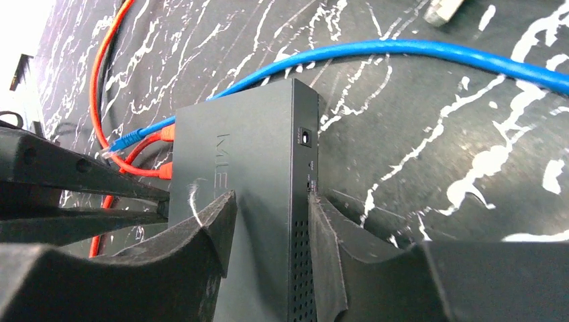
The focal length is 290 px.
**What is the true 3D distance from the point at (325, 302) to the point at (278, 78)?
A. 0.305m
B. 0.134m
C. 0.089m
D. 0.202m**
B. 0.134m

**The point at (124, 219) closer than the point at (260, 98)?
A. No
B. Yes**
A. No

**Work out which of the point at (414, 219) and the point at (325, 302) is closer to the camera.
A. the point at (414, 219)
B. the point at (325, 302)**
B. the point at (325, 302)

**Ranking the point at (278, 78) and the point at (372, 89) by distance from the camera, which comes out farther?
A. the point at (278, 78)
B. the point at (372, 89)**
A. the point at (278, 78)

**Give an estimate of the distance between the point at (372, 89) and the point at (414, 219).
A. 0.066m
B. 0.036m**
A. 0.066m

